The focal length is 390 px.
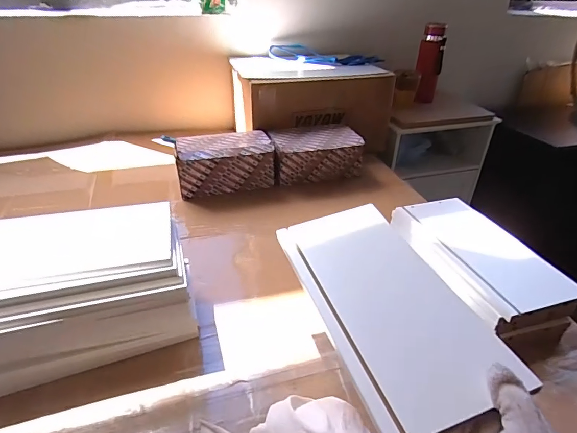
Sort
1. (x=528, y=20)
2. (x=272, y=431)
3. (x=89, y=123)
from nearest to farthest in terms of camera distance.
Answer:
(x=272, y=431)
(x=89, y=123)
(x=528, y=20)

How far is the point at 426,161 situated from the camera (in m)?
1.47

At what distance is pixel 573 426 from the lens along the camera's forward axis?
0.49m

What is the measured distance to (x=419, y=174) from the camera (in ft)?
4.88

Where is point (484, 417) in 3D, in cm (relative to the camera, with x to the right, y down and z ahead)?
(16.1, 16.6, 31.8)

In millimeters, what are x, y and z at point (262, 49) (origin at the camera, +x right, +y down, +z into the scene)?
(-90, -575, 1325)

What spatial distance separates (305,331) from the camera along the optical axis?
60.7 cm

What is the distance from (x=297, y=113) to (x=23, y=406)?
880mm

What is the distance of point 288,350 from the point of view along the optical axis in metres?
0.58

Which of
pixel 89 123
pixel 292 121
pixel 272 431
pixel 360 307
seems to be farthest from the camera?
pixel 89 123

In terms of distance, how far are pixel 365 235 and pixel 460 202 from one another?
36.8 centimetres

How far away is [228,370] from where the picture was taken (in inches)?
21.18

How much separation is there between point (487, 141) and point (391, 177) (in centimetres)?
55.3

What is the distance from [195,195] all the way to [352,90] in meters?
0.55

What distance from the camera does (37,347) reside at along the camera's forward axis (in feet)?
1.59

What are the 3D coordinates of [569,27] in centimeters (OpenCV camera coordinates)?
(115.7, -77.8, 159.0)

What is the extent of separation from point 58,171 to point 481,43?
1564 mm

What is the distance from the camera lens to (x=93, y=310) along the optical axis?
0.48 metres

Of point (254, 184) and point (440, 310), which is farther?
point (254, 184)

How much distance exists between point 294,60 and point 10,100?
36.27 inches

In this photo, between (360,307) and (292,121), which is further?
(292,121)

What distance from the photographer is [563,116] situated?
1.82 m

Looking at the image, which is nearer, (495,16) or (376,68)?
(376,68)
